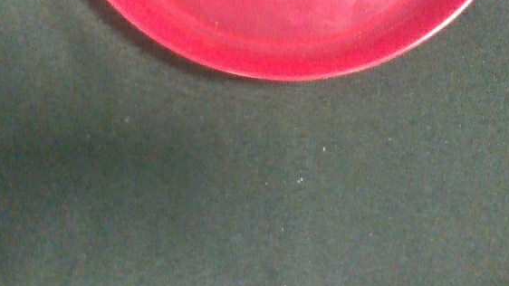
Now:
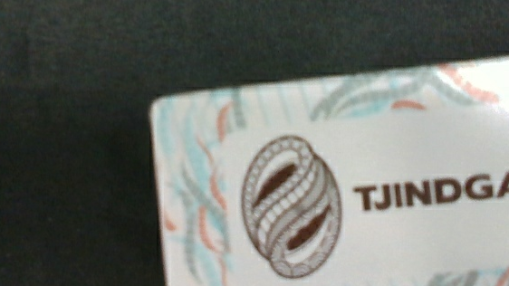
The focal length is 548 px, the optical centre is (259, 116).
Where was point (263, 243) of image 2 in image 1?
out of view
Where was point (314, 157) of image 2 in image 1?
out of view
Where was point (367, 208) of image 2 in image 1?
out of view
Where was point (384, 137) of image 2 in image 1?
out of view
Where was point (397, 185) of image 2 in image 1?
out of view
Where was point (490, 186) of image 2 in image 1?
out of view
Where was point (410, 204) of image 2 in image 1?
out of view
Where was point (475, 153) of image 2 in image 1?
out of view
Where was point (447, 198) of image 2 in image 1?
out of view
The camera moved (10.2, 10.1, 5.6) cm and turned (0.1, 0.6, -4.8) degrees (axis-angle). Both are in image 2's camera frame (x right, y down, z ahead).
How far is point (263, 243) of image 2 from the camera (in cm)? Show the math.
In image 1: out of view, so can't triangulate
Estimated depth ≈ 7.8 cm
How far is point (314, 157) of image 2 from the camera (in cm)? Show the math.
In image 1: out of view, so can't triangulate
Estimated depth ≈ 7.8 cm
